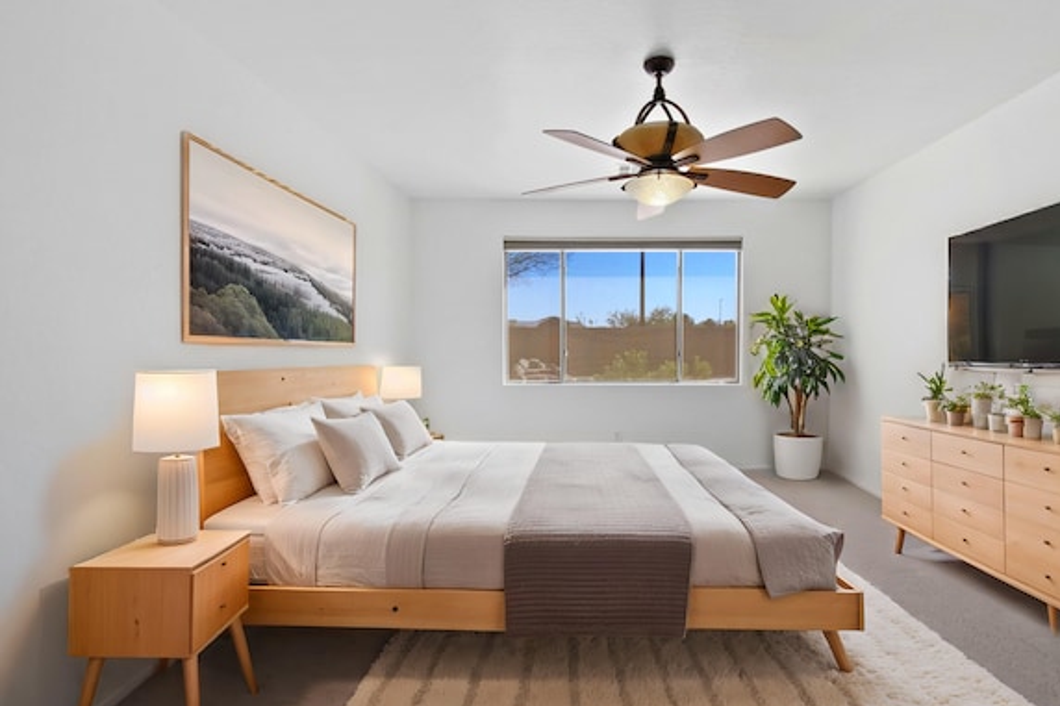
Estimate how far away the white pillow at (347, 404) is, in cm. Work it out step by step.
Endpoints: (321, 409), (383, 401)
Physical span ≈ 35.7 cm
Span in the image = √((383 - 321)² + (409 - 401)²) = 63 px
Focal length ≈ 590 px
Depth = focal length · physical span / span in the image = 590 · 35.7 / 63 = 334.3 cm
